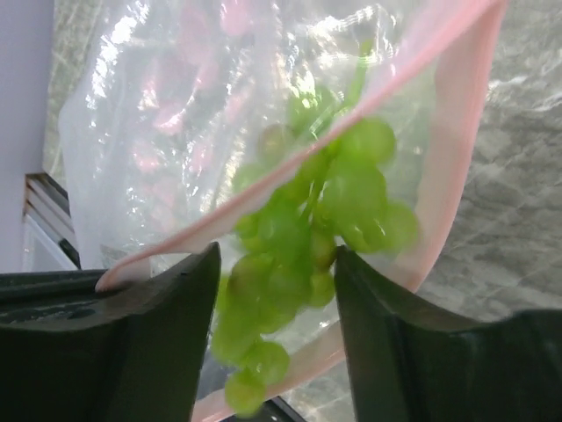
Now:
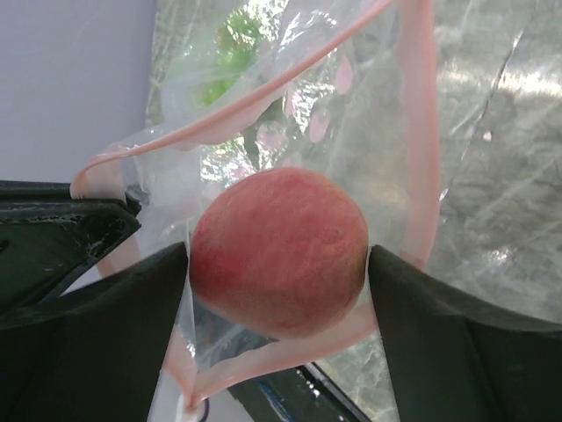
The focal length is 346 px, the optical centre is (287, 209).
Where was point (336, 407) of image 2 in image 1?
[269, 407]
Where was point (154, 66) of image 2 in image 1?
[58, 37]
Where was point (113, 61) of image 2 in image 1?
[0, 25]
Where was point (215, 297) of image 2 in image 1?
moved
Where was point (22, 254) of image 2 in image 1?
moved
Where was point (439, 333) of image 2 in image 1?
on the gripper
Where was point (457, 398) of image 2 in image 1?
on the gripper
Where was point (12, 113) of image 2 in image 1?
out of view
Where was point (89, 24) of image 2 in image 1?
out of view
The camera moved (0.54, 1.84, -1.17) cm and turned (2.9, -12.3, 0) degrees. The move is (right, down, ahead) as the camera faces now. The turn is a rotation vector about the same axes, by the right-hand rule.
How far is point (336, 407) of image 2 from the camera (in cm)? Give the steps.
Match in image 1: (269, 407)
Lens distortion: small
Corrected for the turn = (269, 407) rotated by (-2.9, 12.3, 0) degrees = (344, 434)
Parallax in y = 434 − 407 = 27 px
Pixels from centre = 434 − 209 = 225 px
Depth = (focal length × move down − pixels from centre × move ahead) ÷ parallax = (346 × 1.84 − 225 × (-1.17)) ÷ 27 = (636.64 − (-263.25)) ÷ 27 = 899.89 ÷ 27 = 33.3 cm
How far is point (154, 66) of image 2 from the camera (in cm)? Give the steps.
Match in image 1: (58, 37)
Lens distortion: small
Corrected for the turn = (58, 37) rotated by (-2.9, 12.3, 0) degrees = (156, 75)
Parallax in y = 75 − 66 = 9 px, too small to triangulate
Depth by eye ≈ 53.6 cm
